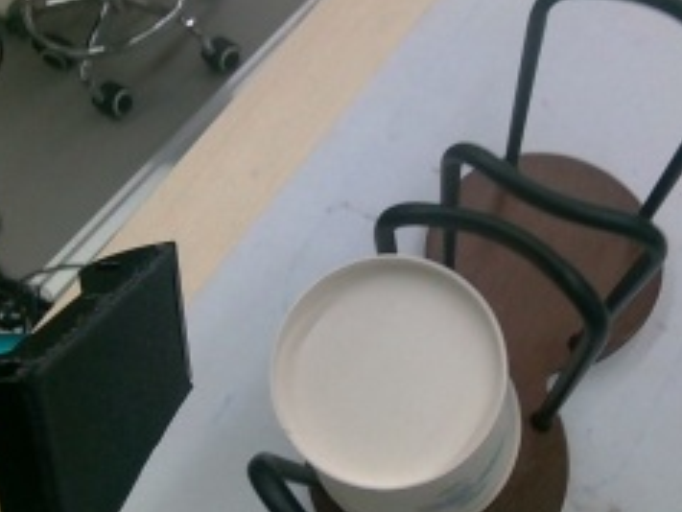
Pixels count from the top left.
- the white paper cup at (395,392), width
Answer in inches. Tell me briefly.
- The real width of the white paper cup at (395,392) is roughly 2.0 inches.
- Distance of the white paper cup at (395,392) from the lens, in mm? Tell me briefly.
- In camera coordinates, the white paper cup at (395,392) has a depth of 141 millimeters.
